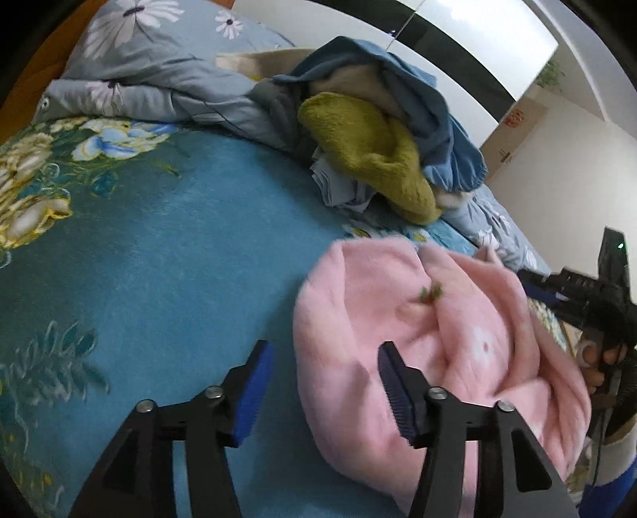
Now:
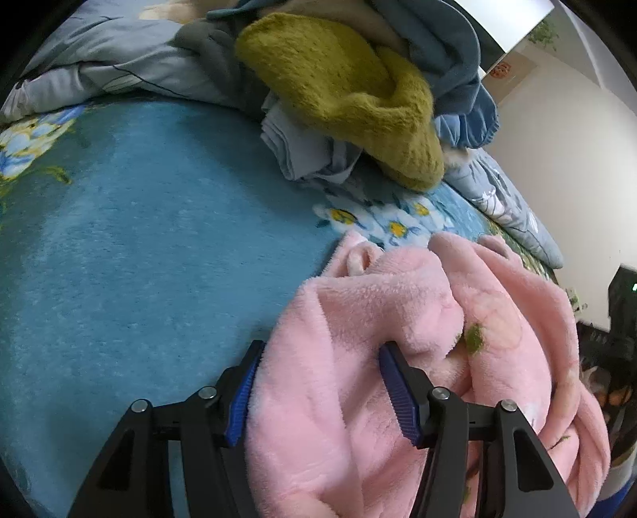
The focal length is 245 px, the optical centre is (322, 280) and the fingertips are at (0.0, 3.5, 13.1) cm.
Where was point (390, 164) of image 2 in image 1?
[392, 199]
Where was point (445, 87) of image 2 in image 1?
[430, 146]
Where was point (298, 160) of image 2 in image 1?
[335, 194]
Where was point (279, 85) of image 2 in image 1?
[326, 145]
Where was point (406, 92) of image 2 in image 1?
[400, 152]
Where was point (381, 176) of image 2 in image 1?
[390, 211]
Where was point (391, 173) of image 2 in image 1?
[396, 209]
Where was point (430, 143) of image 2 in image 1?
[418, 185]
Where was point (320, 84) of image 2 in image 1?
[351, 146]
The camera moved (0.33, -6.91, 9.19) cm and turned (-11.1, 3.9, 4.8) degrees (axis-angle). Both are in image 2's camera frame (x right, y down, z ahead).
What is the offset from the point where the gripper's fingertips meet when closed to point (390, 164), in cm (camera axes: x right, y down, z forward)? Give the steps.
Same point in image 1: (392, 199)
Lens distortion: too large to triangulate
Depth by eye: about 17.4 cm
Right of the camera: about 5.4 cm
Down from the camera: about -9.3 cm
Offset = (right, down, depth) - fingertips = (5.4, -9.3, 17.4) - (0.0, 3.5, 13.1) = (5.4, -12.8, 4.3) cm
Is that point where the fingertips would close? no
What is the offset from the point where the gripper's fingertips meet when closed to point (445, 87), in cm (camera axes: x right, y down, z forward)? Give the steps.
Same point in image 1: (430, 146)
Lens distortion: too large to triangulate
Depth by eye: about 12.9 cm
Right of the camera: about 9.7 cm
Down from the camera: about -15.2 cm
Offset = (right, down, depth) - fingertips = (9.7, -15.2, 12.9) - (0.0, 3.5, 13.1) = (9.7, -18.7, -0.2) cm
Is that point where the fingertips would close? no
